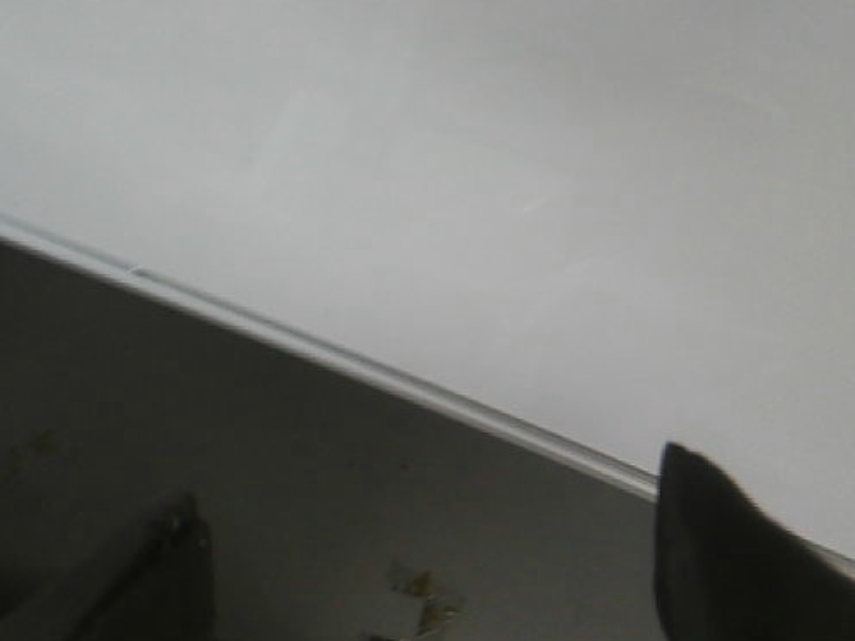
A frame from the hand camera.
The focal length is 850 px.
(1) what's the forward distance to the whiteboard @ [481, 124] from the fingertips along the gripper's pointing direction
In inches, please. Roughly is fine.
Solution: 10 in
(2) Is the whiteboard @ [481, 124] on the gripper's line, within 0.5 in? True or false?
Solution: false
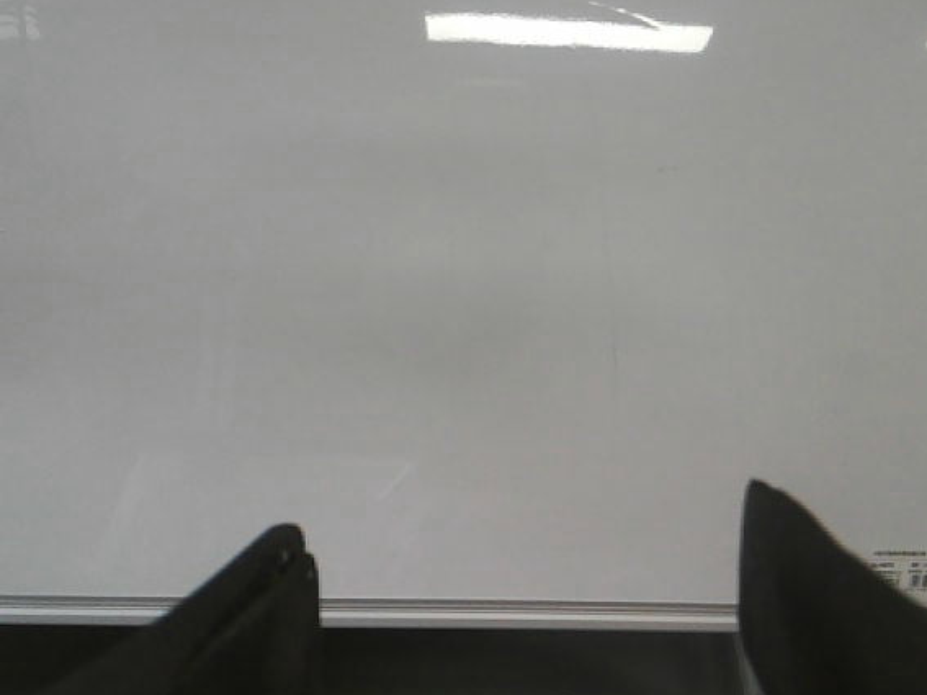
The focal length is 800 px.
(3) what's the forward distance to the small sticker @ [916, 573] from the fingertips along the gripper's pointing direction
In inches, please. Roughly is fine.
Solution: 12 in
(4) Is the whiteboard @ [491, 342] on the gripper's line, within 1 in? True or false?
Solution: false
